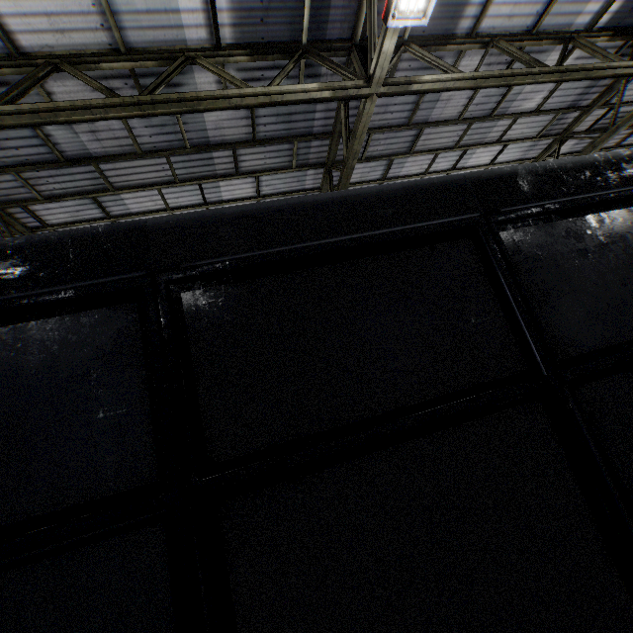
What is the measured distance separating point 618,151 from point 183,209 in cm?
855

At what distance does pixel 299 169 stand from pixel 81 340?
7.74 m

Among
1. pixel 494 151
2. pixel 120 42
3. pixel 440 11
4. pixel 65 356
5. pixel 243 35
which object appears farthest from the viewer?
pixel 494 151

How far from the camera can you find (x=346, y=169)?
7.01 metres

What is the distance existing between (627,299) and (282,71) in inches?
220

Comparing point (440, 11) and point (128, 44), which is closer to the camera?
point (128, 44)

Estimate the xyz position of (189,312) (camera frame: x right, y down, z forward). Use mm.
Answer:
(-665, -23, 1656)

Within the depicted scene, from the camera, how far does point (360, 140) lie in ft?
20.7

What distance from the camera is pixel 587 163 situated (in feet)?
7.54

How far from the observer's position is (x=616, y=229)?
2.22m

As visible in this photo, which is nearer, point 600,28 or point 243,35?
point 243,35

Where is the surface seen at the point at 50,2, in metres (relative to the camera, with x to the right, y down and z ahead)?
(-3.49, -4.13, 4.16)

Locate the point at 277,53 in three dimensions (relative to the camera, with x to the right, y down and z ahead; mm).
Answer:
(-658, -4421, 5328)

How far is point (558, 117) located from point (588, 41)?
2.90 meters

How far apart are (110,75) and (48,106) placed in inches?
51.0

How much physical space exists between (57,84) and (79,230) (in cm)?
553

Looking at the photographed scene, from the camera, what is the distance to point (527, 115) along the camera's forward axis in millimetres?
8531

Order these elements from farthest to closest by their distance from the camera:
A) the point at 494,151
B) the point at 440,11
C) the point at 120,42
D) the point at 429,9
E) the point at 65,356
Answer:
the point at 494,151
the point at 440,11
the point at 120,42
the point at 429,9
the point at 65,356

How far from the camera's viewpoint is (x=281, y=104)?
16.8ft

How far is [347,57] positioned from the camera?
19.2 feet

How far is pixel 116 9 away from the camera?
4398 mm

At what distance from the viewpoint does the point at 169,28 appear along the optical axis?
4.75 meters
